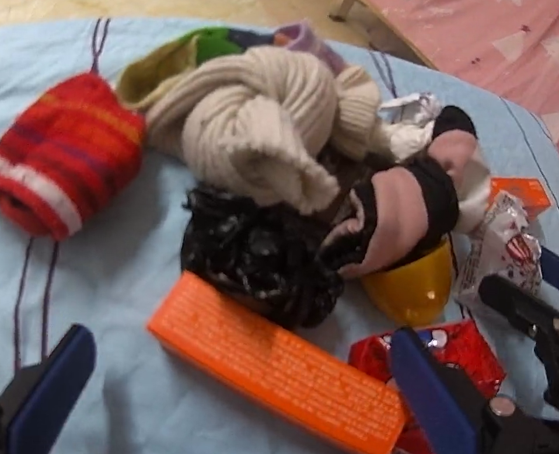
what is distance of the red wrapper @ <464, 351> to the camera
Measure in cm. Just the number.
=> 12.3
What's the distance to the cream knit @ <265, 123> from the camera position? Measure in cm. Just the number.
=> 11.7
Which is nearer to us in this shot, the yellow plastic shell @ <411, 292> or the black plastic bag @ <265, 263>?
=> black plastic bag
